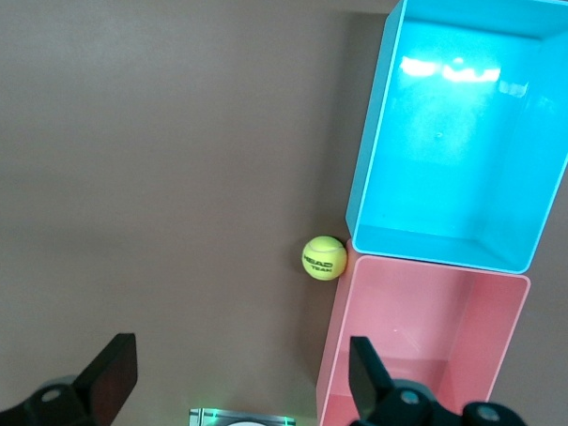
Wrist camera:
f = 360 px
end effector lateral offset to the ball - right: 95 millimetres
